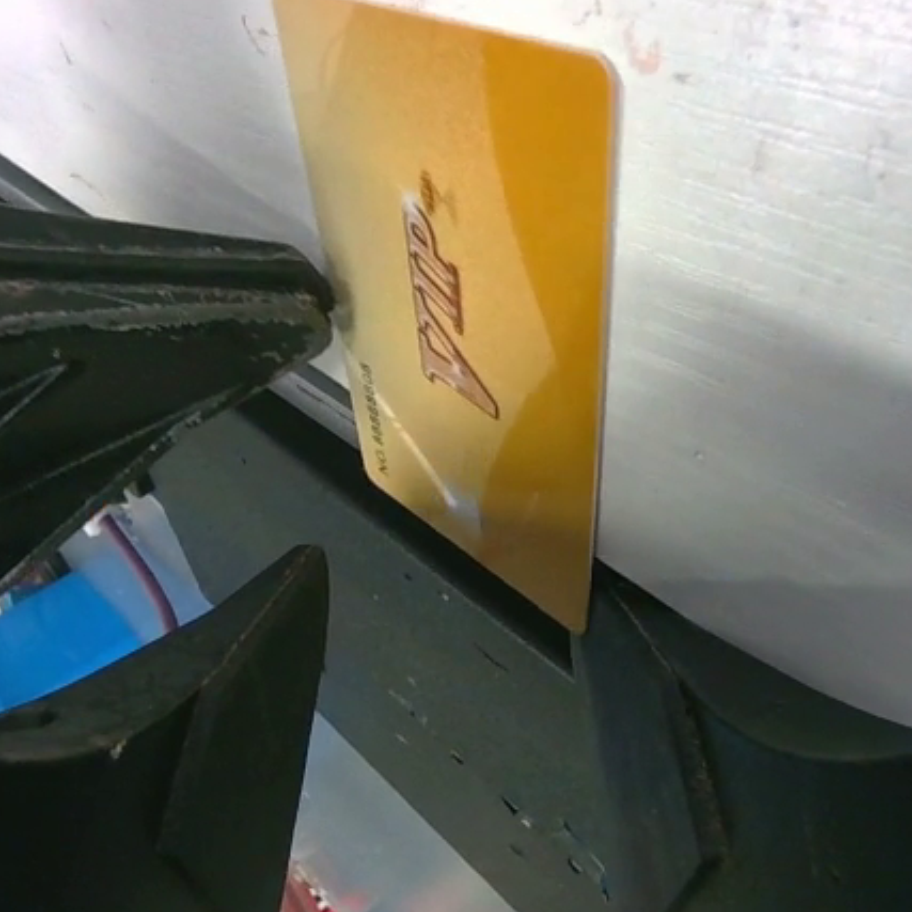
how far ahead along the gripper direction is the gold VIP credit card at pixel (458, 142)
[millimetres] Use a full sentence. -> In the gripper's forward direction, the gap from the tips to the gold VIP credit card at pixel (458, 142) measures 7 mm.
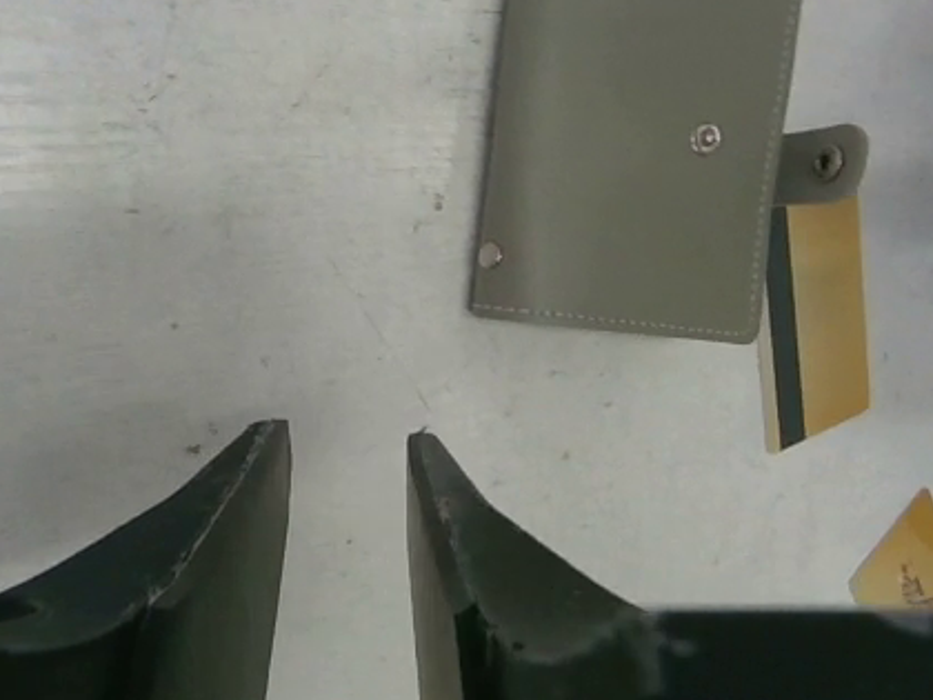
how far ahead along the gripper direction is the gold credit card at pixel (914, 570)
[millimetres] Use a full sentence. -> In the gripper's forward direction, the gap from the tips to the gold credit card at pixel (914, 570) measures 69 mm.
